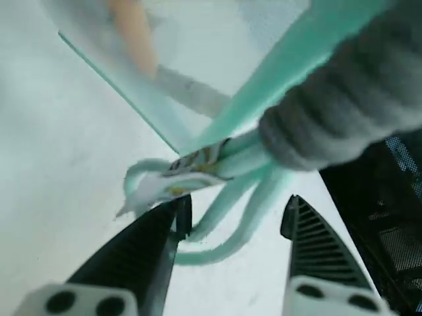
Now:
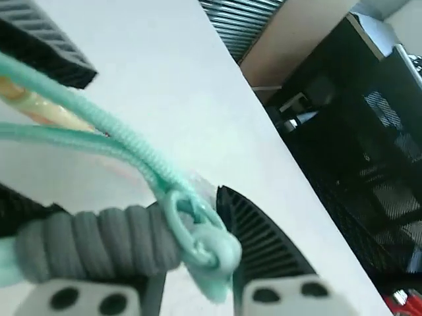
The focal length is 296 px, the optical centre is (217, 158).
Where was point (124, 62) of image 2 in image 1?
[209, 57]
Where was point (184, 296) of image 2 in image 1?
[237, 254]
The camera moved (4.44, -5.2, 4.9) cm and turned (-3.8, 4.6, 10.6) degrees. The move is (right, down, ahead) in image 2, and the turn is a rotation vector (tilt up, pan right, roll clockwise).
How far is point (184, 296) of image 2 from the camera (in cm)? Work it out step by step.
Match in image 1: (237, 254)
Lens distortion: small
With the camera's turn undone = (237, 254) rotated by (3.8, -4.6, -10.6) degrees = (228, 229)
Shift in y = 229 − 296 = -67 px
Pixels from centre = 229 − 158 = 71 px
Depth = (focal length × move down − pixels from centre × move ahead) ÷ shift = (296 × (-5.2) − 71 × 4.9) ÷ (-67) = (-1539.2 − 347.9) ÷ (-67) = -1887.1 ÷ (-67) = 28.2 cm
